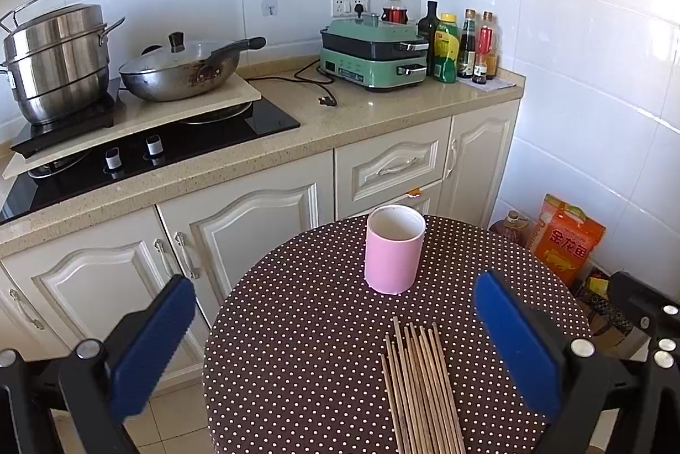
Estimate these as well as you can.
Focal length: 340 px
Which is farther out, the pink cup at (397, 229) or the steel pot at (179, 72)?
steel pot
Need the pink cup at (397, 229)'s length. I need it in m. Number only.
0.130
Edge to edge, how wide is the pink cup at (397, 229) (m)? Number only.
0.075
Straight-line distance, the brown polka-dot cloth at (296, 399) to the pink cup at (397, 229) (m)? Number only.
0.273
